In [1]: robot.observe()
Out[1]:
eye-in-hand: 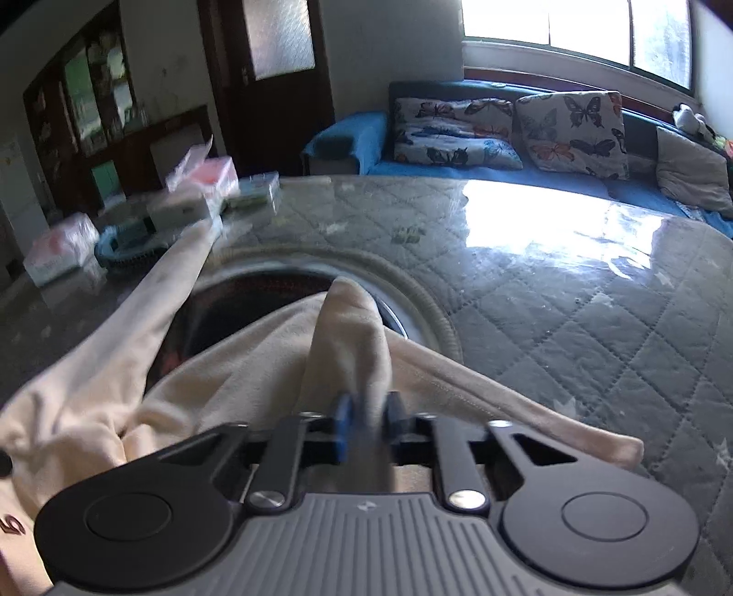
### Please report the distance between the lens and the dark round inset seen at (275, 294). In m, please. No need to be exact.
0.27 meters

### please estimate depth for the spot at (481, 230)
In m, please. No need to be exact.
0.31 meters

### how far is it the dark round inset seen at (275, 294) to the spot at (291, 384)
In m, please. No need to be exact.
0.11 meters

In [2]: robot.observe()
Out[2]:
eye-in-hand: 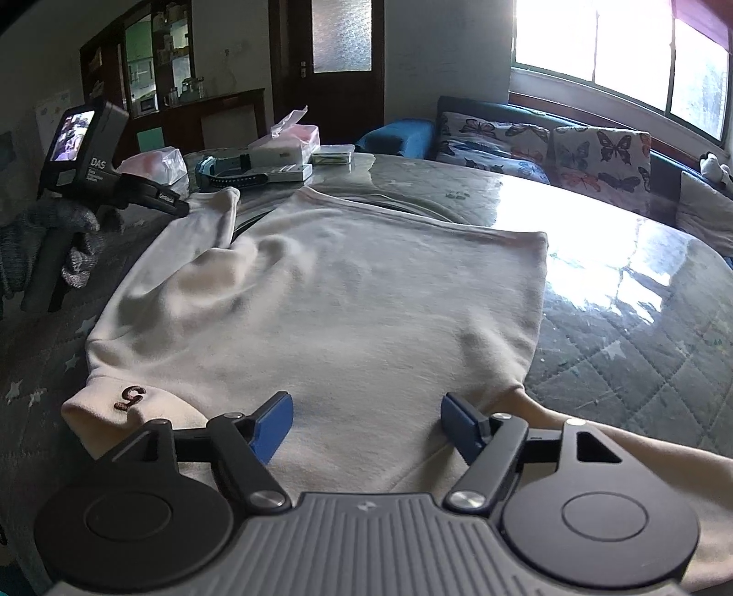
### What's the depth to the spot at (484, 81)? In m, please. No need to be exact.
1.61 meters

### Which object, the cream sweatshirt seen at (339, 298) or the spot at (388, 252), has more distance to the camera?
the spot at (388, 252)

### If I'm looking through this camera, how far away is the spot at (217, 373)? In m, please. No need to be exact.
0.19 meters

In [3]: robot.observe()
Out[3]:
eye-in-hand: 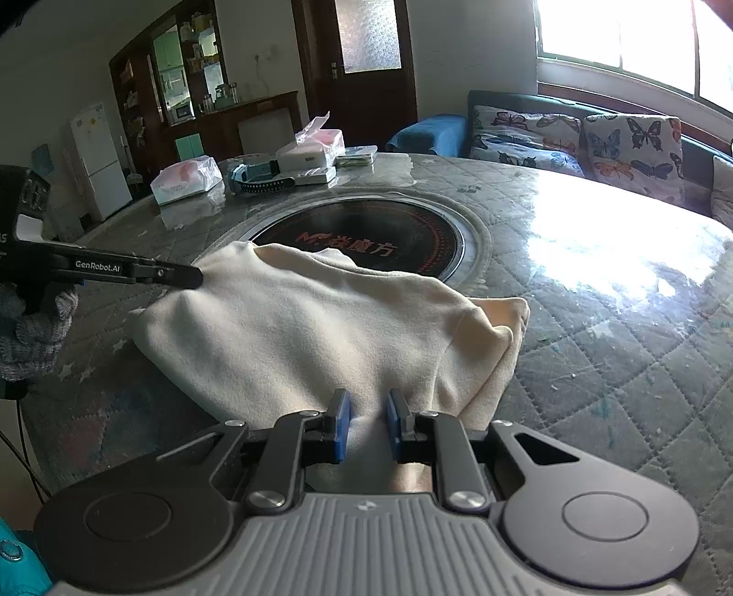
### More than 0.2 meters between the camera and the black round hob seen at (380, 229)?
yes

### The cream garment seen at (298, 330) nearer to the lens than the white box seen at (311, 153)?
yes

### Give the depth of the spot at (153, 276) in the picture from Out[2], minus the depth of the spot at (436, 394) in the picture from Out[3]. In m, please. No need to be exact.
0.10 meters

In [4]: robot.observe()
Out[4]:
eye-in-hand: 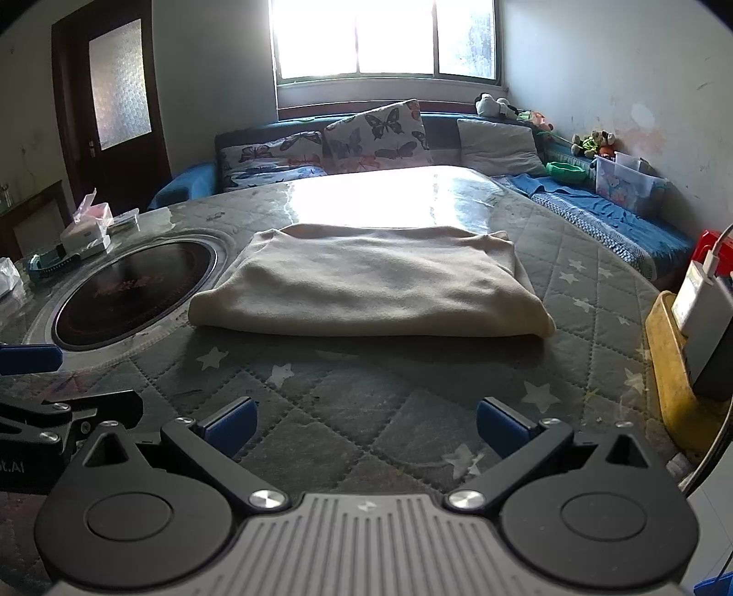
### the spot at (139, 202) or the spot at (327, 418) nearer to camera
the spot at (327, 418)

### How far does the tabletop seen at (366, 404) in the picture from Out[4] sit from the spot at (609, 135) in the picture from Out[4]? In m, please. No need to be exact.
2.46 meters

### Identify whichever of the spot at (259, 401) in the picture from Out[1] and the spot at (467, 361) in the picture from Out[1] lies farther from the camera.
the spot at (467, 361) in the picture from Out[1]

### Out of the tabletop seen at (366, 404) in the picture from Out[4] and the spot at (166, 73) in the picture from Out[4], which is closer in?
the tabletop seen at (366, 404) in the picture from Out[4]

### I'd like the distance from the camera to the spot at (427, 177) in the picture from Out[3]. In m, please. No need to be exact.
0.48 meters

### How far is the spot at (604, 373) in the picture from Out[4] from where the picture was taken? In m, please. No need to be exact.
0.20 meters

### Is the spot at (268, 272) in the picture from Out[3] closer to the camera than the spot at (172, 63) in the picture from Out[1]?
yes

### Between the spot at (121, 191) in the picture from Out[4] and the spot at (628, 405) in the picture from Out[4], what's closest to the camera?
the spot at (628, 405) in the picture from Out[4]

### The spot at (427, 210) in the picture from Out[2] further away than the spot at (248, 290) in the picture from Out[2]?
yes

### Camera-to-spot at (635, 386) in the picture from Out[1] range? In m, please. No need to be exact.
0.16 meters

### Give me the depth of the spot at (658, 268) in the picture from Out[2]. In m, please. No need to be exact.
0.30 meters

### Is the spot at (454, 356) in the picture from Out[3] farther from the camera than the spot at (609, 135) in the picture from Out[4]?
no

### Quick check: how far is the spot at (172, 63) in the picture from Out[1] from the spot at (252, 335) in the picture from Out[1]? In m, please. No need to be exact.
2.76 meters

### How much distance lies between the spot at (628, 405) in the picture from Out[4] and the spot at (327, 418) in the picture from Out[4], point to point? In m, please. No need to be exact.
0.20 meters

